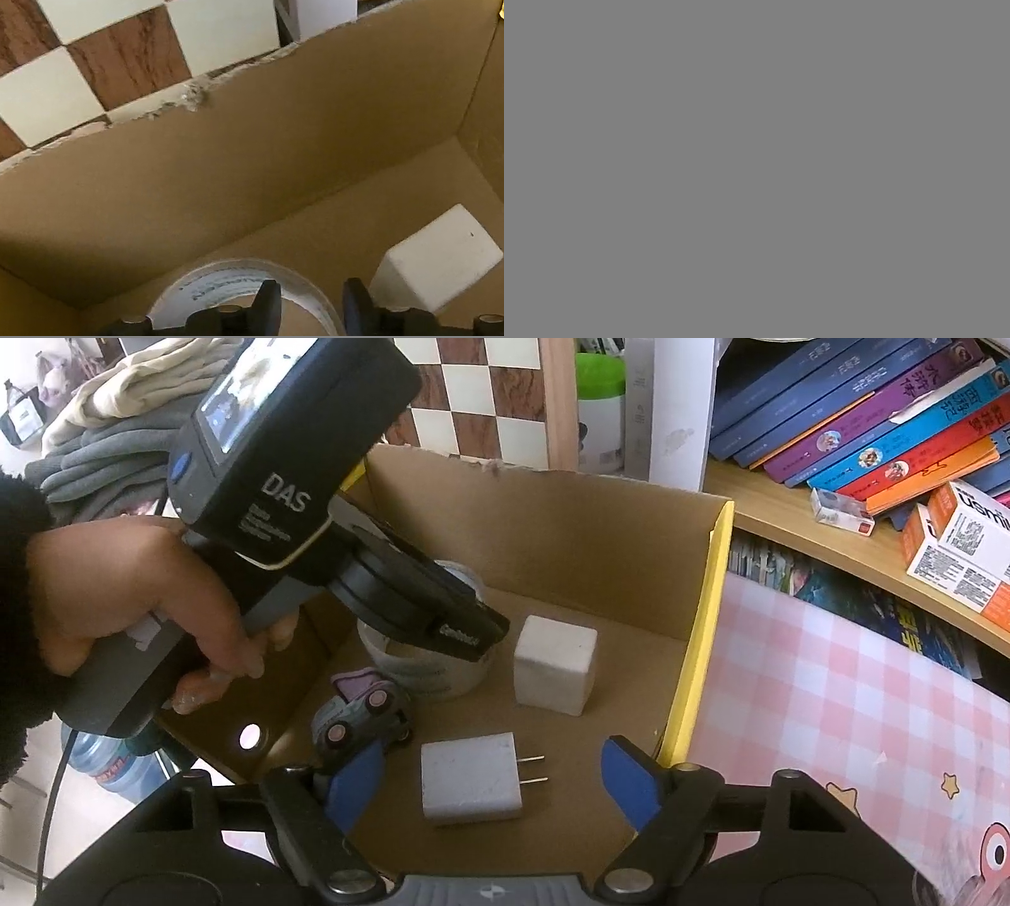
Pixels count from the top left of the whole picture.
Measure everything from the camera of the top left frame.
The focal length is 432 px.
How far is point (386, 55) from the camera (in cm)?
15.0
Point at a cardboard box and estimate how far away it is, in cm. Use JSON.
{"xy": [255, 146], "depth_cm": 15.8}
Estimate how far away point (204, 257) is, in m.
0.21
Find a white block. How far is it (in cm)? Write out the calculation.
Pixel: (440, 256)
Endpoints: (409, 235), (455, 298)
Apparent size = sqrt((455 - 409)**2 + (298 - 235)**2) = 78 px
Actual size ~ 2.9 cm
Distance = focal length * actual size / apparent size = 432 * 2.9 / 78 = 16.1 cm
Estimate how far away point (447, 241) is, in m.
0.16
